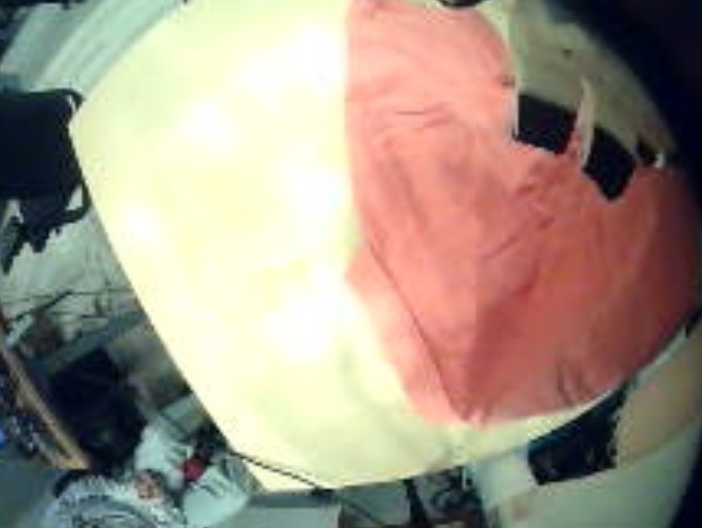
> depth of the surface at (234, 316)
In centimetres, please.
26.4 centimeters, roughly.
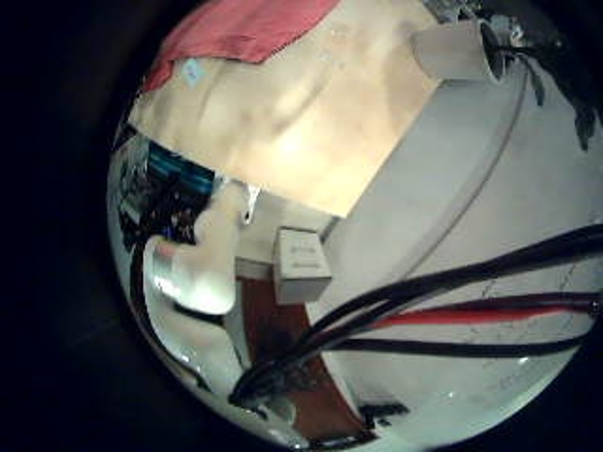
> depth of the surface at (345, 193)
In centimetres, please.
43.2 centimeters, roughly.
